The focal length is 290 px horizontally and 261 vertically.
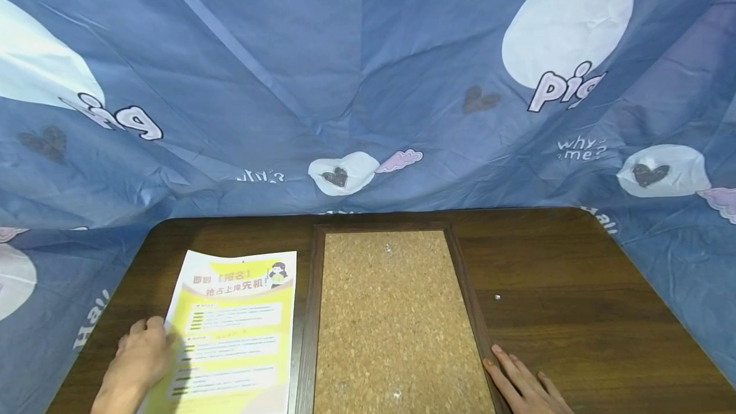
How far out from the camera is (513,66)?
15.67 inches

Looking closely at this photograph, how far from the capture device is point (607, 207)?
0.642 meters

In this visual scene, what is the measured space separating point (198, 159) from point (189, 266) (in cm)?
23.3

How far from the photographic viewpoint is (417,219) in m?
0.648

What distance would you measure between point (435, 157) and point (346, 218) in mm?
248

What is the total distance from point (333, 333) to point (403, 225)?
27.5cm

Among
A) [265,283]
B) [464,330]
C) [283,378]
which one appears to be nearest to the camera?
[283,378]

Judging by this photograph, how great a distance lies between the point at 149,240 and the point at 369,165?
524mm

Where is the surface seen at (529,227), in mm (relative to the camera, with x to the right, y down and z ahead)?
(370, 52, 666)

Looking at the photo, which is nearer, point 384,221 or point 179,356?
point 179,356

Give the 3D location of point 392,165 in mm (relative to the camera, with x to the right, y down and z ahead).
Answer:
(44, -83, 521)

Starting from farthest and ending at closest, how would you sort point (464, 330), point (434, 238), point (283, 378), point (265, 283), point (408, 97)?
point (434, 238) → point (265, 283) → point (464, 330) → point (283, 378) → point (408, 97)

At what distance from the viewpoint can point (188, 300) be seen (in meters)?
0.500

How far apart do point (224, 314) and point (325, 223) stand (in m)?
0.262

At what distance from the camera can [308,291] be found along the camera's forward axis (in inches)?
20.51

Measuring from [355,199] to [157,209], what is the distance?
14.83 inches

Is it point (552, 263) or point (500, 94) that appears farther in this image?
point (552, 263)

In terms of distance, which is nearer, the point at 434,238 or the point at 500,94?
the point at 500,94

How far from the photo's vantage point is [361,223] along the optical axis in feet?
2.113

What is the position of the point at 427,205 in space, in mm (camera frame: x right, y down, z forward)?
(134, -3, 650)

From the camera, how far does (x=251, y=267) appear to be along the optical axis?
0.564 meters

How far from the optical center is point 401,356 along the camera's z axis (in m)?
0.448

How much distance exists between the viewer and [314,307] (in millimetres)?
498
